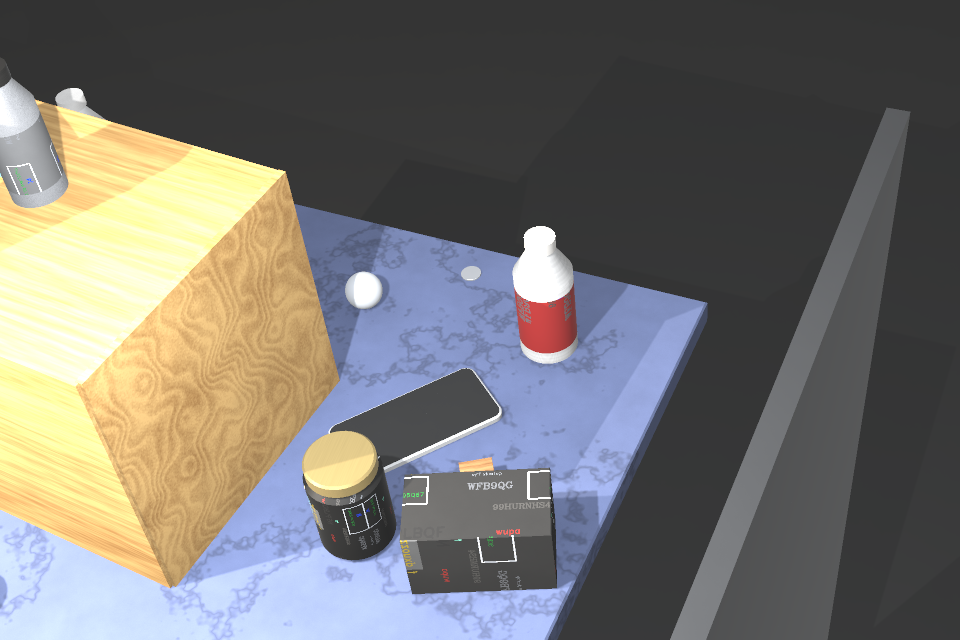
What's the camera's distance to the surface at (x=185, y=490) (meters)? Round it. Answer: 1.2
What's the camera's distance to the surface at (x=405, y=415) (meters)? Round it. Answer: 1.3
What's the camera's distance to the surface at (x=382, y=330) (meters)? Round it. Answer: 1.4
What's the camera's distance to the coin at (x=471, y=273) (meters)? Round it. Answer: 1.4
